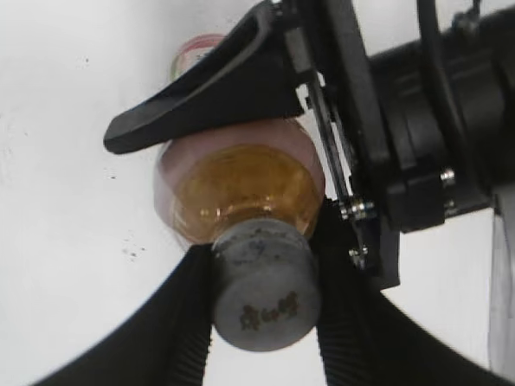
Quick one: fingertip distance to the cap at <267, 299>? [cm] approx. 1.9 centimetres
